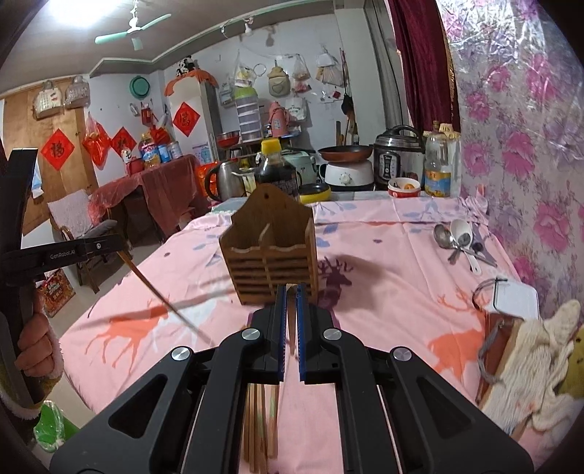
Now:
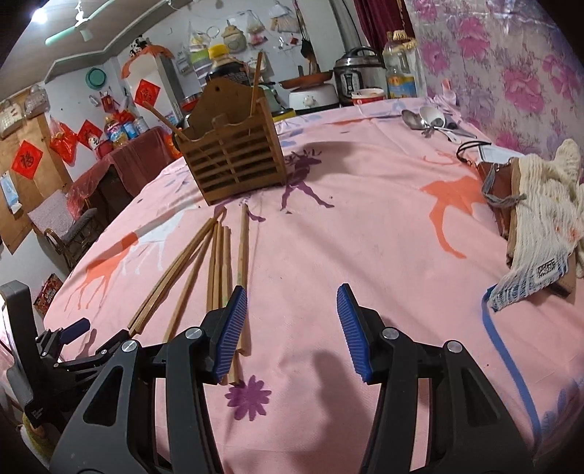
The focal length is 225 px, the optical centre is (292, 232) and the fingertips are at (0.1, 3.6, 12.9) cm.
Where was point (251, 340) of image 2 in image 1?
[278, 448]
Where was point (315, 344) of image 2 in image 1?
[323, 460]
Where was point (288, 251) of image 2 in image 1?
[313, 389]
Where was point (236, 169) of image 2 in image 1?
[273, 285]
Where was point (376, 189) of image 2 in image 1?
[393, 338]
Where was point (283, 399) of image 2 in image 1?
out of view
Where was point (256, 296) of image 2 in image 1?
[283, 418]
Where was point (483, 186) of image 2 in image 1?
[481, 346]
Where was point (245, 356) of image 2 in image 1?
[272, 459]
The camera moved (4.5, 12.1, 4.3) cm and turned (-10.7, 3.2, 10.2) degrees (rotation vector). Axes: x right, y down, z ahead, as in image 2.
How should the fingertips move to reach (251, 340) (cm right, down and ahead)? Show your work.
Match in image 1: (278, 448)
Lens distortion: too large to triangulate
Estimated depth ≈ 15.4 cm
Right of the camera ≈ -3.1 cm
Down from the camera ≈ 8.1 cm
From the fingertips = (right, down, depth) - fingertips = (-3.1, 8.1, 15.4) - (0.1, 3.6, 12.9) = (-3.2, 4.5, 2.5) cm
Between the fingers? no
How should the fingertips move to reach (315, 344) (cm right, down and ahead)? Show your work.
Match in image 1: (323, 460)
Lens distortion: too large to triangulate
Estimated depth ≈ 13.9 cm
Right of the camera ≈ 1.6 cm
Down from the camera ≈ 7.6 cm
From the fingertips = (right, down, depth) - fingertips = (1.6, 7.6, 13.9) - (0.1, 3.6, 12.9) = (1.5, 4.0, 1.0) cm
Between the fingers? no
